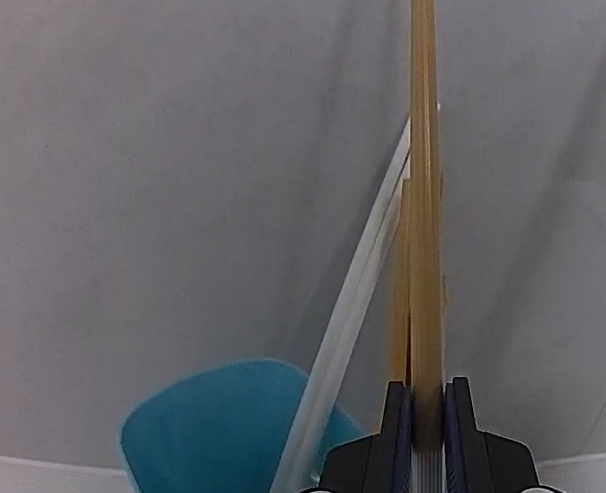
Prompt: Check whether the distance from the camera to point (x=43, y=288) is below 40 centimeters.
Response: Yes

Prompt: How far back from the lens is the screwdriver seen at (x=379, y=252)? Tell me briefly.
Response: I don't see a screwdriver.

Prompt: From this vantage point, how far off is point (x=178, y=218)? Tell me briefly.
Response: Its depth is about 21.9 centimeters.

